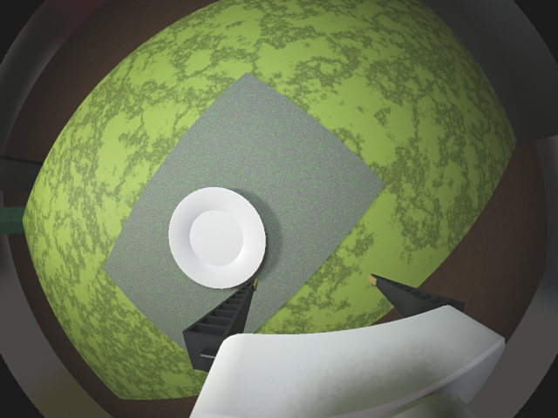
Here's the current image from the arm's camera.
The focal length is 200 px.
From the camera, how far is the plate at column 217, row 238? 30.2cm
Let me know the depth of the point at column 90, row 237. 30.4cm
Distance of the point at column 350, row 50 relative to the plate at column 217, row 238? 46.6cm
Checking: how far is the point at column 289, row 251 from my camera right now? 30.8cm
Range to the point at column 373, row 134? 30.9cm
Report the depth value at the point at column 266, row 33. 30.1cm
